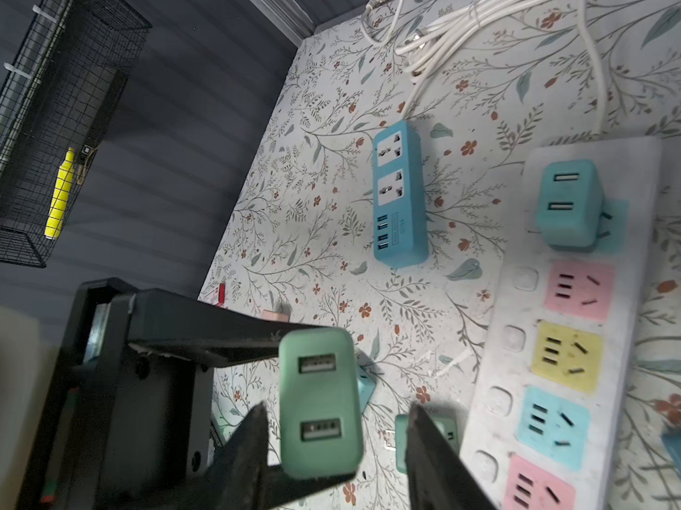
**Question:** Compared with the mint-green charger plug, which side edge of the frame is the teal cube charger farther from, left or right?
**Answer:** left

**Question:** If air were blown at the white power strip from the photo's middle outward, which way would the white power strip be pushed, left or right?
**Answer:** right

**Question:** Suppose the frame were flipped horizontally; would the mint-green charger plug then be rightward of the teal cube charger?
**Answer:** yes

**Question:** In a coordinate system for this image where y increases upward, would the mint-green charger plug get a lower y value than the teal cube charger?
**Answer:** yes

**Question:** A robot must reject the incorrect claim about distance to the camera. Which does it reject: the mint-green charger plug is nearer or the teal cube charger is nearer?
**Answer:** the teal cube charger is nearer

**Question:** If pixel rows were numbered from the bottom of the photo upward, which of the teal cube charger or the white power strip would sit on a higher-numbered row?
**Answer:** the teal cube charger

